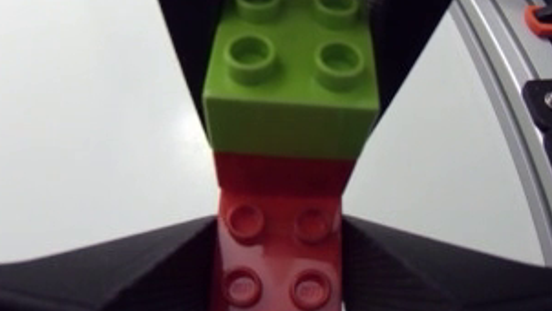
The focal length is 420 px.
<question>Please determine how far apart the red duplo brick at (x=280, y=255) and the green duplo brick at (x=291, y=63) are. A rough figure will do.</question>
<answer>0.05 m</answer>
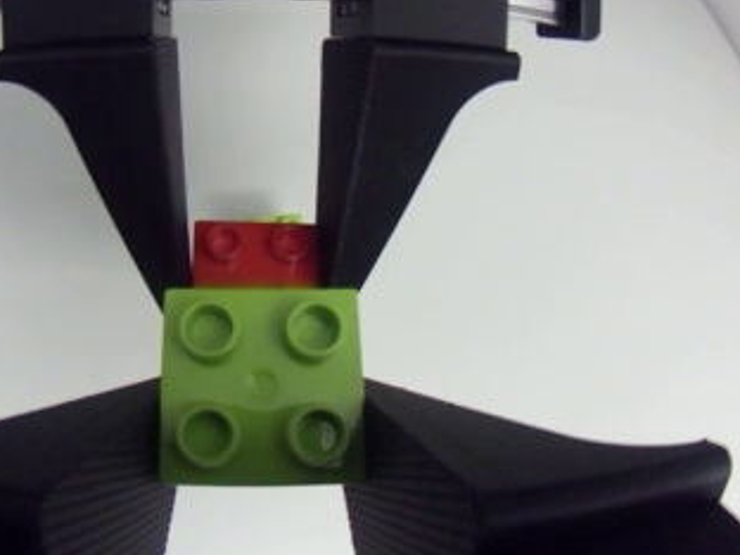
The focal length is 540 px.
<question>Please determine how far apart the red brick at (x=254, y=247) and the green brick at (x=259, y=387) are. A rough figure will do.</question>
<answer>0.05 m</answer>
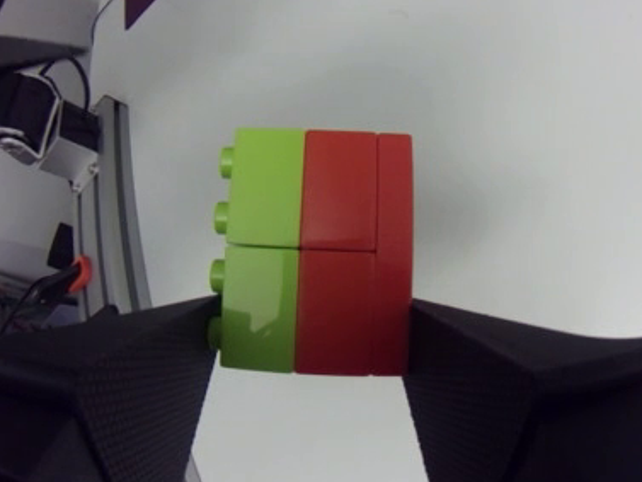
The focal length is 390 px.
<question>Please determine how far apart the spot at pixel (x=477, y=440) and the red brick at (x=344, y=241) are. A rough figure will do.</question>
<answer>0.07 m</answer>
